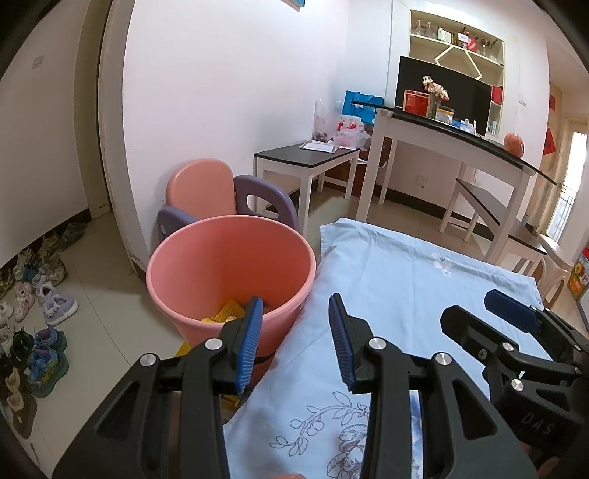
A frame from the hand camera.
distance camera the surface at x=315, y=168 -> The surface at x=315, y=168 sits about 0.995 metres away.
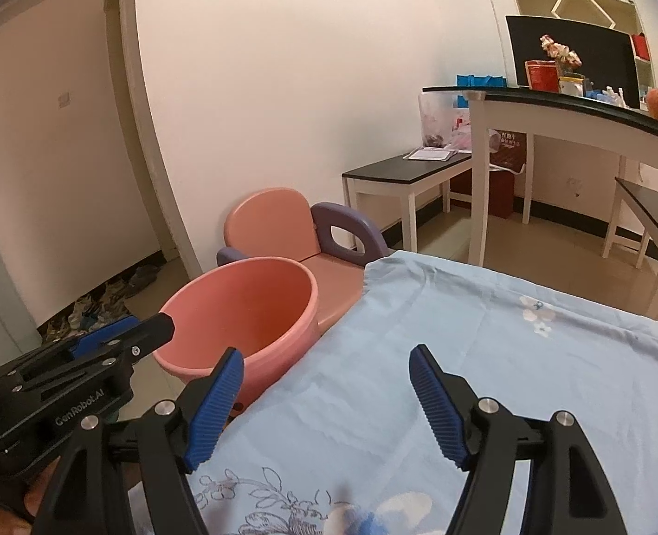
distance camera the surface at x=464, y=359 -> The surface at x=464, y=359 sits about 0.247 metres away.
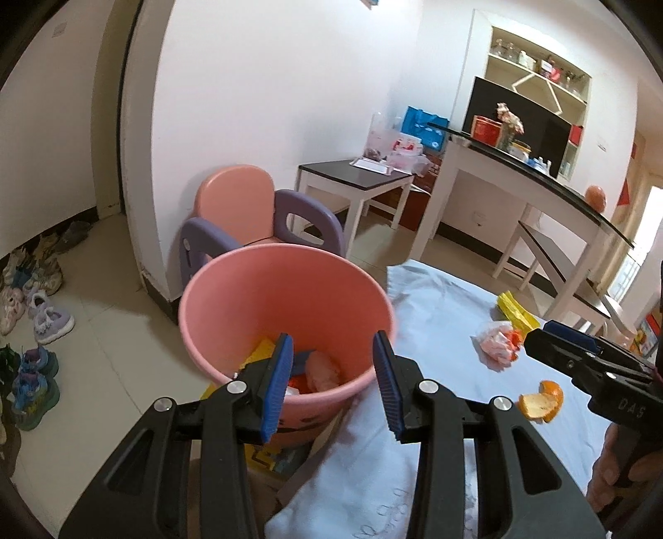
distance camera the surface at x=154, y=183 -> The surface at x=154, y=183 sits about 0.497 metres away.
